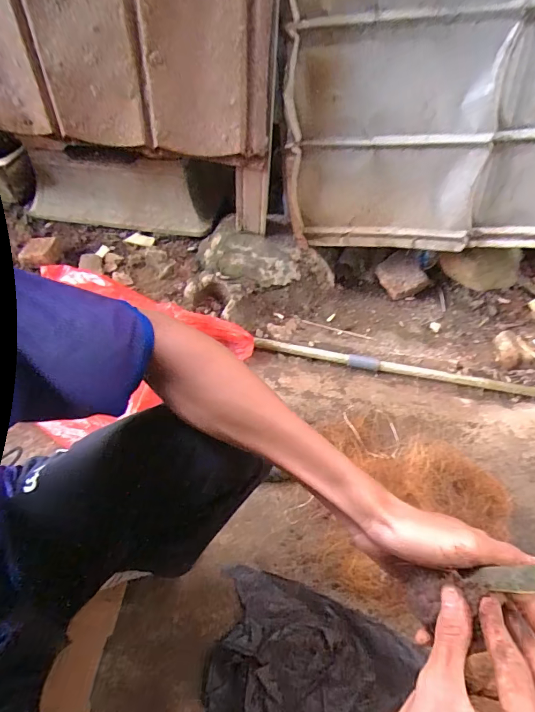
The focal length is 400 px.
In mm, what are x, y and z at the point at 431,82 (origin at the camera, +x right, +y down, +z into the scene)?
(329, -551, 799)

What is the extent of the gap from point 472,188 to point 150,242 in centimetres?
81.7

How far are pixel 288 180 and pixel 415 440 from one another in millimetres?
677

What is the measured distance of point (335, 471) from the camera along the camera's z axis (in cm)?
29.6

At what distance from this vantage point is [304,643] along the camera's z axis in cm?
60.6

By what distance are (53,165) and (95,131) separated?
0.348m

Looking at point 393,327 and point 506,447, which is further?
point 393,327

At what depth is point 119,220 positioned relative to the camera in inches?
45.24

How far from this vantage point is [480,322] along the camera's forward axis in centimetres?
109.4

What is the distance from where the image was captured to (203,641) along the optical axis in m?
0.611

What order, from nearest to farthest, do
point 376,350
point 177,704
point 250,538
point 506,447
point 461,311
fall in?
point 177,704
point 250,538
point 506,447
point 376,350
point 461,311

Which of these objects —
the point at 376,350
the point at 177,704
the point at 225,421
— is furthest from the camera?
the point at 376,350

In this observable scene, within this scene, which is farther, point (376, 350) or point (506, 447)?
point (376, 350)

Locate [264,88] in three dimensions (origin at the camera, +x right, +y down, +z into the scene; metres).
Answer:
(-0.007, -0.556, 0.826)

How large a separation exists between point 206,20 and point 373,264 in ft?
2.226

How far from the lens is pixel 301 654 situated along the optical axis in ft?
1.965

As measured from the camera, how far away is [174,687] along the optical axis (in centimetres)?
57.6

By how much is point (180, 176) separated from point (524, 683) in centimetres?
112.6

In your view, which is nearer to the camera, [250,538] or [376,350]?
[250,538]

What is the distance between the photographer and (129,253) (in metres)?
1.108

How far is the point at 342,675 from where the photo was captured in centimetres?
57.9

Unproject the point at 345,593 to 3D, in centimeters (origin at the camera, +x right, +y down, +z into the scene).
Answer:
(12.7, 38.9, 64.9)

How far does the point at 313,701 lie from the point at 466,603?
0.472 m
